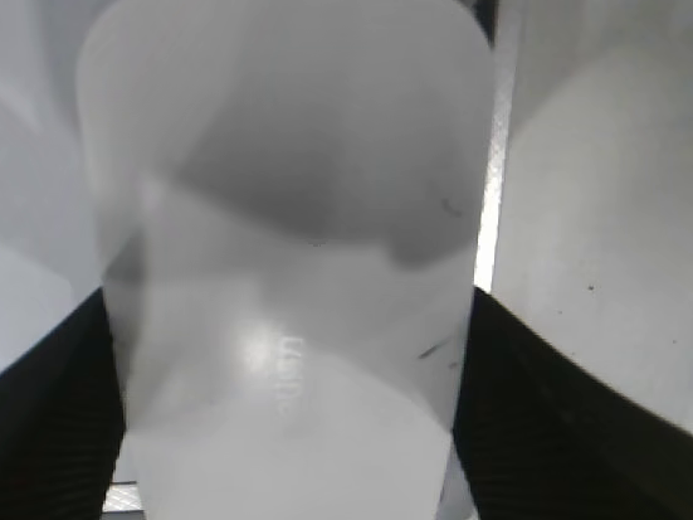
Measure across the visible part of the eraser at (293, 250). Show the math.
Real size ≈ 6.0 cm
Edges: (101, 250), (473, 250)
Size in pixels = 473 - 101 = 372 px
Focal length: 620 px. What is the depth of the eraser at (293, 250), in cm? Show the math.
Distance from the camera = focal length · real size / size in pixels = 620 · 6.0 / 372 = 10.0 cm
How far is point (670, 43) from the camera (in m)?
0.13
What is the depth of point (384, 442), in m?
0.11
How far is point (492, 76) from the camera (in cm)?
9.3
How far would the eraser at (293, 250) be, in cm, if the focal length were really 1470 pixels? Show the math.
Distance from the camera = focal length · real size / size in pixels = 1470 · 6.0 / 372 = 23.7 cm
